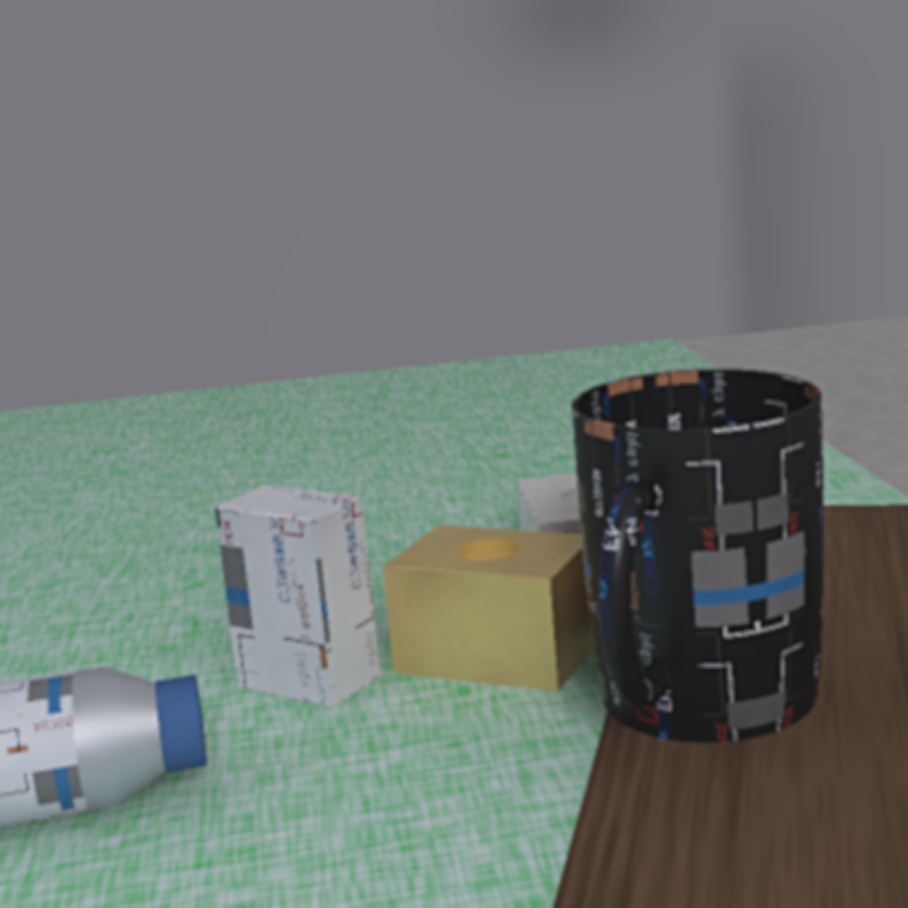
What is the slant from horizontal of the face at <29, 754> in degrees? 69 deg.
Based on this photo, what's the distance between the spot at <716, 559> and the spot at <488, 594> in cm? 10.7 centimeters.
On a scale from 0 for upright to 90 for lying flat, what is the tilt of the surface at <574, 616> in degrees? 0 deg.
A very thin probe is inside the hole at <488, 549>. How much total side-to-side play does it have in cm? 2.4 centimeters.
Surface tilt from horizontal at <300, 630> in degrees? 90 deg.
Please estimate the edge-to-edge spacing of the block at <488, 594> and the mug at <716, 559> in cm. 1.4 centimeters.
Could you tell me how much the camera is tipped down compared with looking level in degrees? 16 deg.
